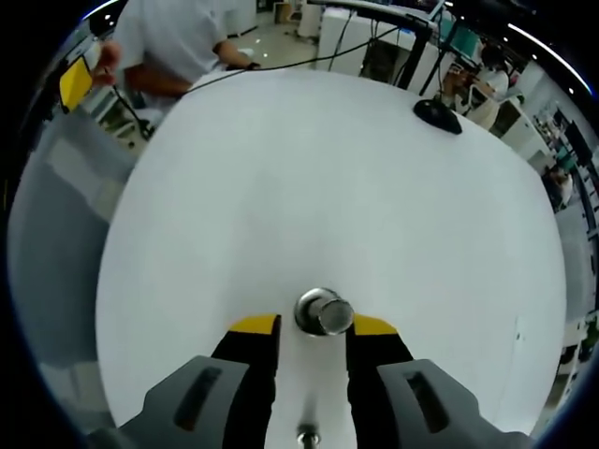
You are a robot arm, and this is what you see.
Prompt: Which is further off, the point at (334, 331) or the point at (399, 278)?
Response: The point at (399, 278) lies farther out.

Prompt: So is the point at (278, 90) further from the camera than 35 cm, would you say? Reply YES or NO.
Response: NO

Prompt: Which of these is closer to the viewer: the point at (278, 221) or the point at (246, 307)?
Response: The point at (246, 307) is in front.

